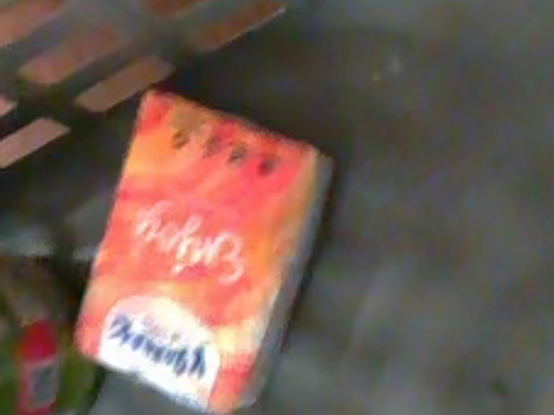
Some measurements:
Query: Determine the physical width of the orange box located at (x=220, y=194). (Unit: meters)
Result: Around 0.053 meters, I'd say.
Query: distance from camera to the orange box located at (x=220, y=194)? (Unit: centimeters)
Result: Depth: 20.5 centimeters.
